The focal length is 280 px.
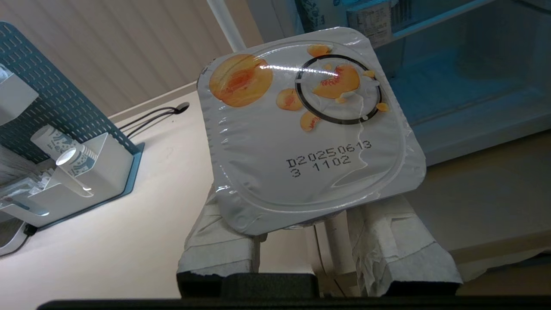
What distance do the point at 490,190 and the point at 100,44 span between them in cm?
102.2

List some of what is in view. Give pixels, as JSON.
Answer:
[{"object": "cup", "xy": [301, 128]}]

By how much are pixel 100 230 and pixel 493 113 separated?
2.665 feet

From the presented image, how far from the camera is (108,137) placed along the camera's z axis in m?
0.73

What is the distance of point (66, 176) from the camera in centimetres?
66.4

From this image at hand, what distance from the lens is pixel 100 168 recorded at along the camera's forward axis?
0.66 metres

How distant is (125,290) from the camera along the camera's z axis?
51.3 cm

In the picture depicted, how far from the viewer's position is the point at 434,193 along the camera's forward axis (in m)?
0.42

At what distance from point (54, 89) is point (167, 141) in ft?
0.93

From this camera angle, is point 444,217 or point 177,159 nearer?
point 444,217

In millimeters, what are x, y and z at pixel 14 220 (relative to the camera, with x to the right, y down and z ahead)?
(-722, 176, 763)

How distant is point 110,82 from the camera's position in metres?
0.92

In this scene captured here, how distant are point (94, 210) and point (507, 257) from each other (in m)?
0.85

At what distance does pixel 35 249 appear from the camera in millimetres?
695

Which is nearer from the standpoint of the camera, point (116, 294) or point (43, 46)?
point (116, 294)

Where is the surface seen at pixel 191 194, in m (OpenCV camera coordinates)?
(-0.188, 0.085, 0.618)

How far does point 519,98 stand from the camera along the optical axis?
16.32 inches

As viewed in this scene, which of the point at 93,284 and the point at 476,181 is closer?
the point at 476,181
